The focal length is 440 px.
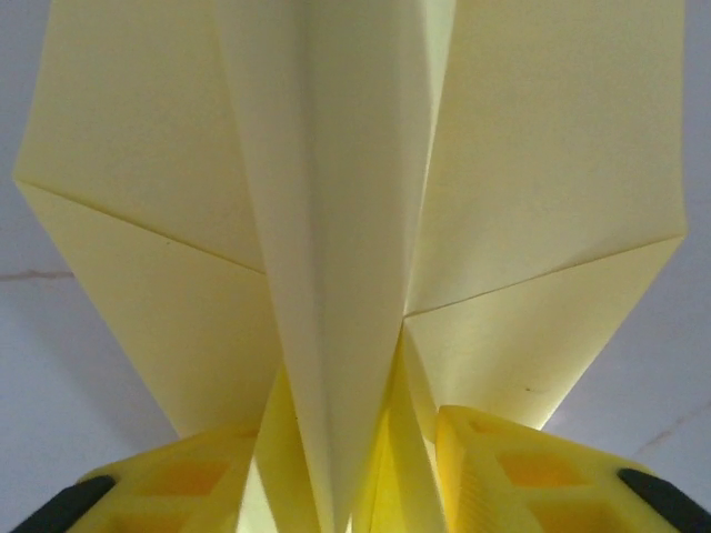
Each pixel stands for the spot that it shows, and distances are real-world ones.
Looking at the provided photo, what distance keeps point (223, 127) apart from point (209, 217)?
0.016 metres

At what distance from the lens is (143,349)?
0.279 feet

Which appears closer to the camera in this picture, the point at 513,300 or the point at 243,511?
the point at 243,511

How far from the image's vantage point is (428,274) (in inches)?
3.19

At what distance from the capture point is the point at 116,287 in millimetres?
81

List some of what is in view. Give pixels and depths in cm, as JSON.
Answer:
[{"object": "paper plane", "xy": [344, 222], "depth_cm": 7.3}]

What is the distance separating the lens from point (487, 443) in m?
0.072

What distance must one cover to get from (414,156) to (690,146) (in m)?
0.050

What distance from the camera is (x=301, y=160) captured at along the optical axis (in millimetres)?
71

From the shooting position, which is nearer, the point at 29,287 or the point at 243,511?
the point at 243,511

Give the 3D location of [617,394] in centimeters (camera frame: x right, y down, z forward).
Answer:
(5.7, 2.8, 9.4)

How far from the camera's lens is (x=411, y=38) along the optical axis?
69mm

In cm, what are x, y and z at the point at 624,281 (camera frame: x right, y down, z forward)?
(5.2, 0.3, 8.4)

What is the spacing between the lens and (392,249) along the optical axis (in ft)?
0.254

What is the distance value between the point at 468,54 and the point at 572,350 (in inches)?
2.35

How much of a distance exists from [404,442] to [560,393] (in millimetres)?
38

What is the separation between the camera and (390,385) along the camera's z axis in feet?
0.260
